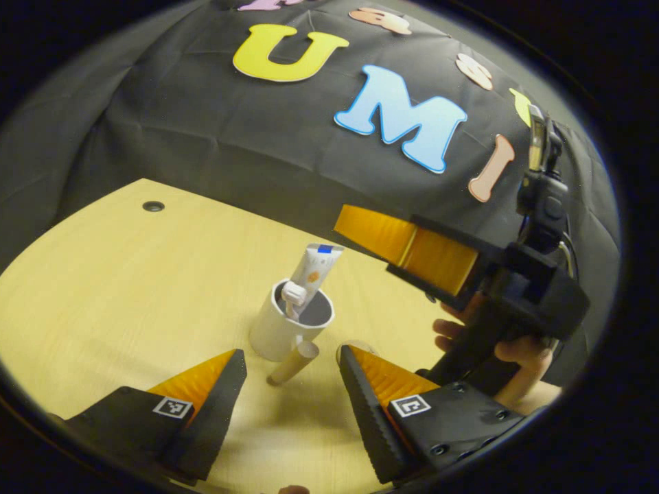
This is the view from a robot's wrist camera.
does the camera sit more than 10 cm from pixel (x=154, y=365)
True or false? true
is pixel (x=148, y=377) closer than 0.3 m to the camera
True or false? true
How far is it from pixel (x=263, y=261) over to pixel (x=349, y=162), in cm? 40.3
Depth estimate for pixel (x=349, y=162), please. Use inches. 23.6
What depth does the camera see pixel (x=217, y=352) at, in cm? 23.3
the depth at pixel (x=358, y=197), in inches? 26.1
